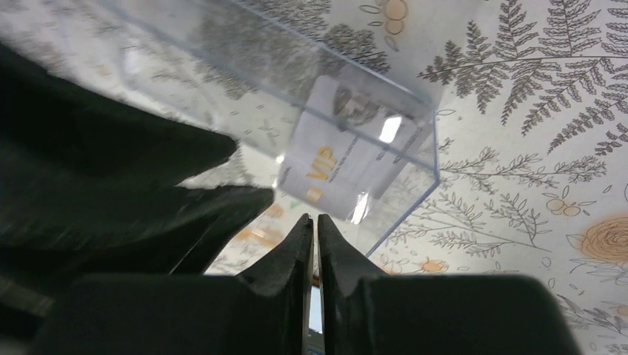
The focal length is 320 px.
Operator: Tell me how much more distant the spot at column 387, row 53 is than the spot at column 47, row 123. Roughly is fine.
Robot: 0.06m behind.
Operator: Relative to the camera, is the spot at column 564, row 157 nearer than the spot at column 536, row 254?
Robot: yes
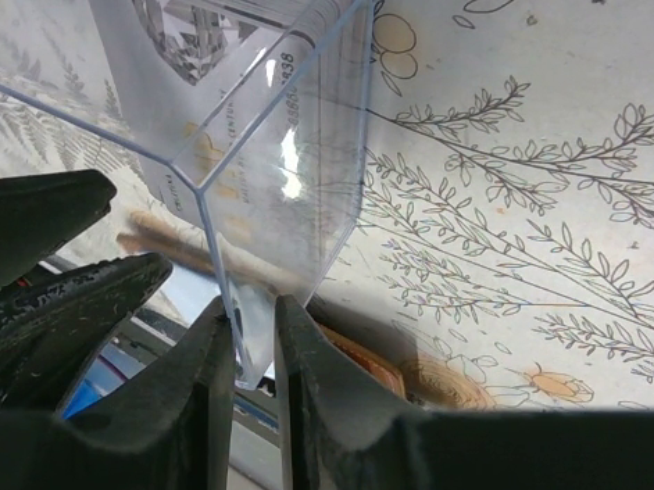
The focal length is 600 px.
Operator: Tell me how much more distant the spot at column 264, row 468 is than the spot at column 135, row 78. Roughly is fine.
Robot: 0.41m behind.
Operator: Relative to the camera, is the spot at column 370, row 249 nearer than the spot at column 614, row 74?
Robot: no
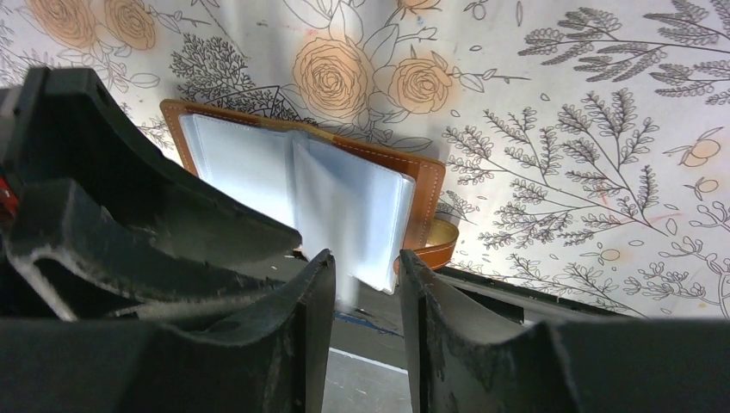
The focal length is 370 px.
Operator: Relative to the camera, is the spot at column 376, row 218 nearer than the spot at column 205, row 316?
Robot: no
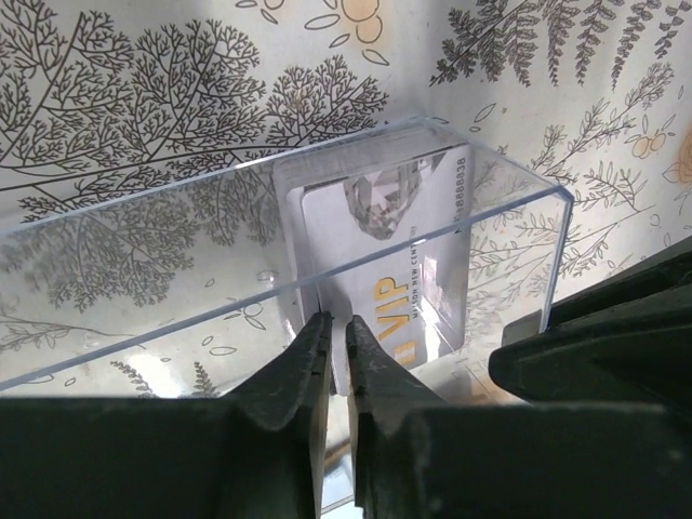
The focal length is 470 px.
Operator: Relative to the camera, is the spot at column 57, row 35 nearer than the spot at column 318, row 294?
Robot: yes
